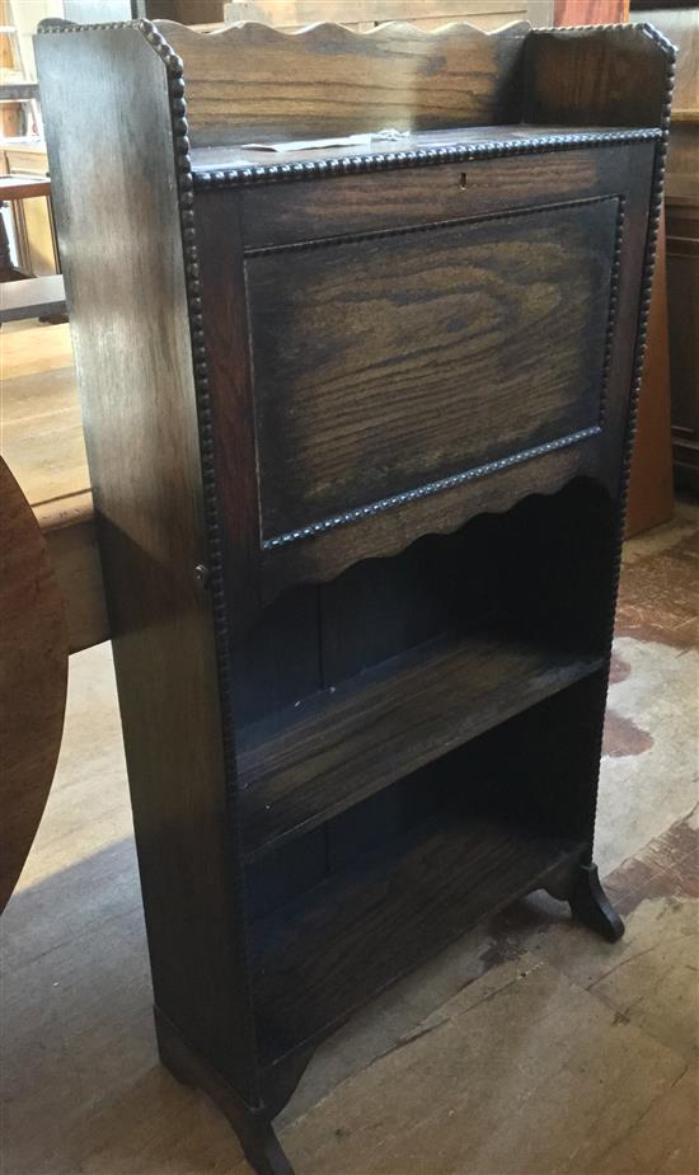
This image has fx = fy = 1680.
sensor-to-curved foot @ (594, 905) distance:
223 centimeters.
camera range to the carved wave trim @ (336, 32):
167 centimeters.
the wooden shelf @ (388, 729) depth (from camera):
197 centimeters.
the surface at (554, 55) depth (from camera):
181 centimeters.
point-to-point distance the curved foot @ (594, 905)–the carved wave trim @ (336, 32):
117 centimeters.
